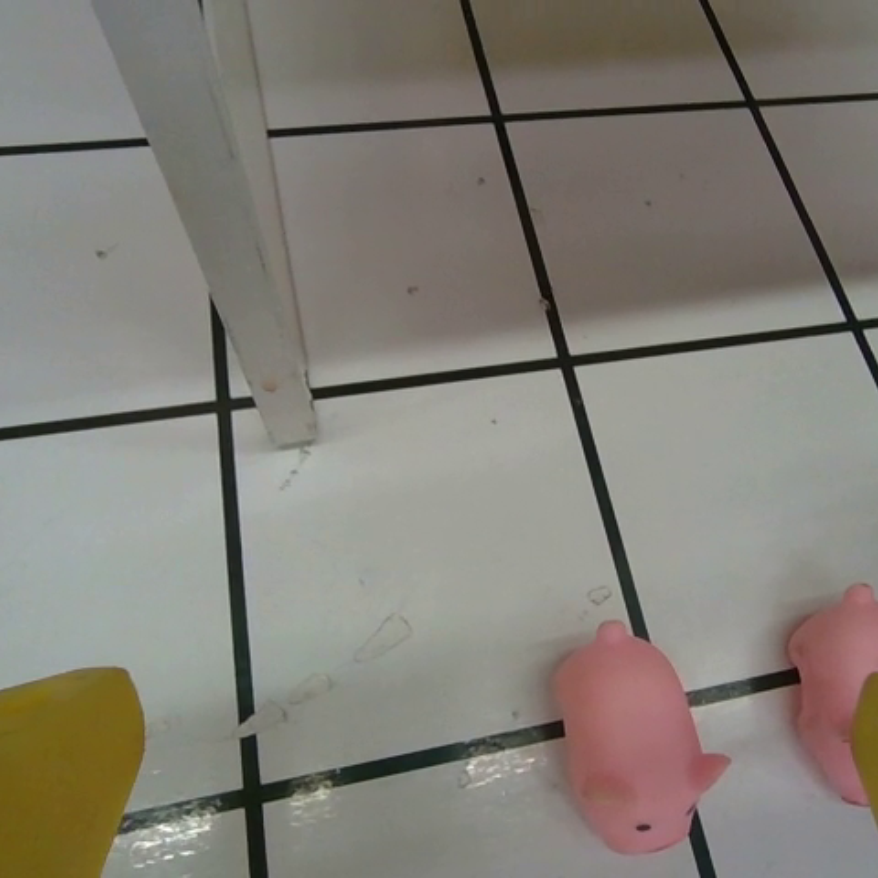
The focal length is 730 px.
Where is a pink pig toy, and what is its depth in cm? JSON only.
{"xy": [639, 767], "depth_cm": 15.1}
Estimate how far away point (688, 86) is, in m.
0.274
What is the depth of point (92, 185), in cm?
22.6
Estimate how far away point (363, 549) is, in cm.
18.9
